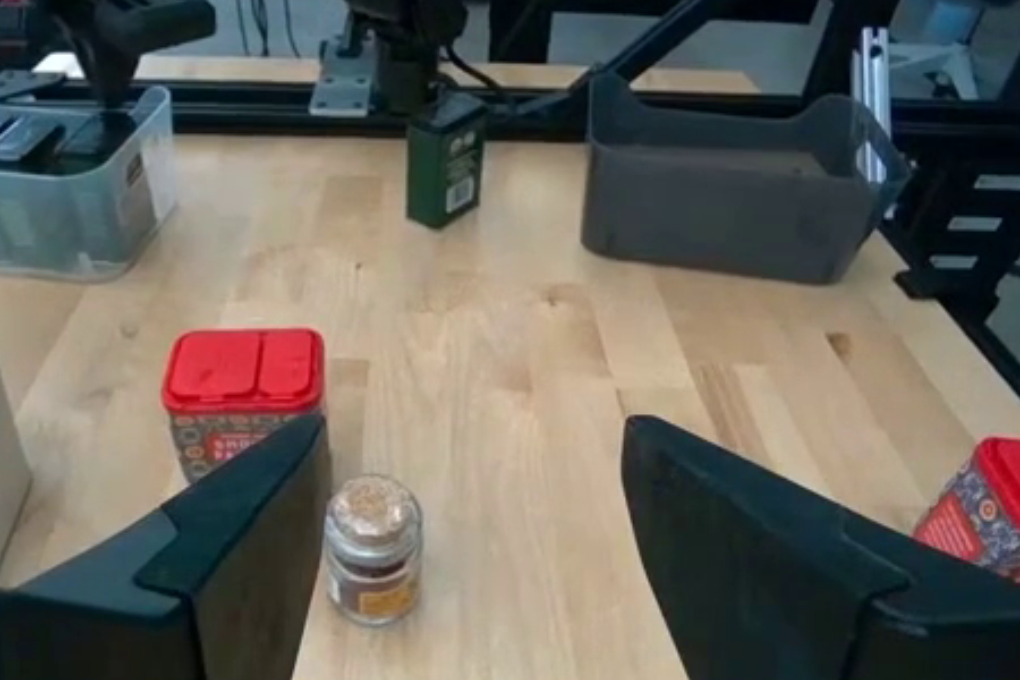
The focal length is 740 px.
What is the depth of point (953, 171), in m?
0.639
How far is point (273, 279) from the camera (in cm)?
48.8
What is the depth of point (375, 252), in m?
0.513
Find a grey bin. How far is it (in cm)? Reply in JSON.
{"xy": [733, 196], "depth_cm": 46.2}
